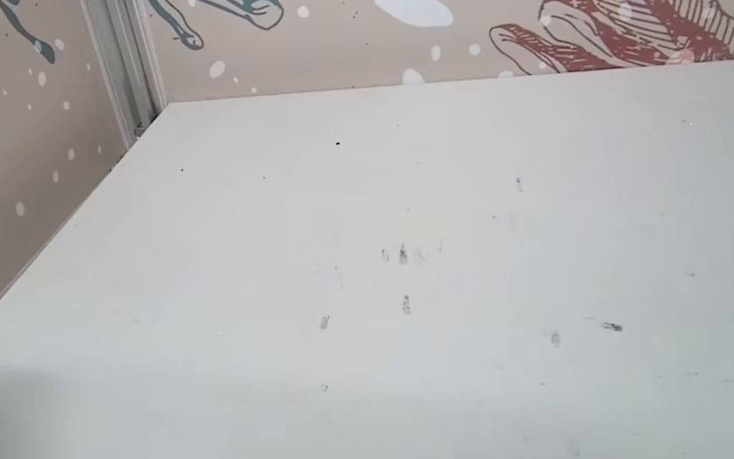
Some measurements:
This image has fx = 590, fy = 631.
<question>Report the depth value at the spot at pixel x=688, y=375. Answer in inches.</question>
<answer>Looks like 10in.</answer>
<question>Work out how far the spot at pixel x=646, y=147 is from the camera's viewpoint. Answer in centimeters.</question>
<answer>I'd say 39cm.</answer>
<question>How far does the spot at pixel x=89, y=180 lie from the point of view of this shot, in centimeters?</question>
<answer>Its depth is about 51cm.</answer>
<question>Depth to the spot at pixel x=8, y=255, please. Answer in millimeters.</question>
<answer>It's about 407mm away.</answer>
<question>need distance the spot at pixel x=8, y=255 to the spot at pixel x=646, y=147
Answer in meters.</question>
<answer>About 0.44m, straight-line.</answer>
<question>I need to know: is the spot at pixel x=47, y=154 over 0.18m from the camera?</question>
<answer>Yes.</answer>
